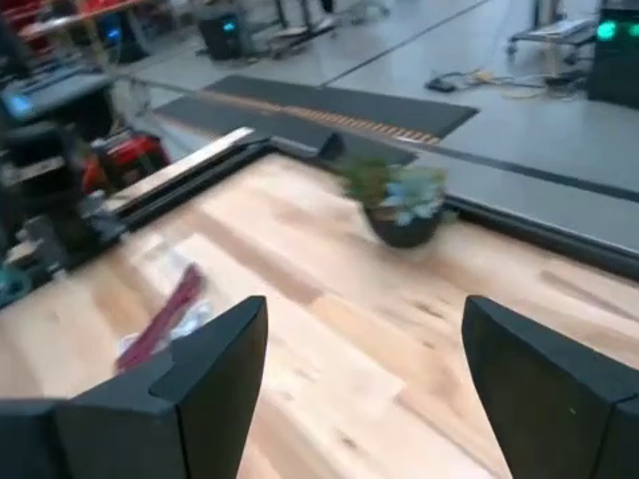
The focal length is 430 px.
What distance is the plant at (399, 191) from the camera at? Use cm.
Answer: About 47.1 centimeters.
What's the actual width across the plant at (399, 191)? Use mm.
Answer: I'd put it at 63 millimeters.
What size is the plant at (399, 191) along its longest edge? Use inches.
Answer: I'd guess 4.6 inches.
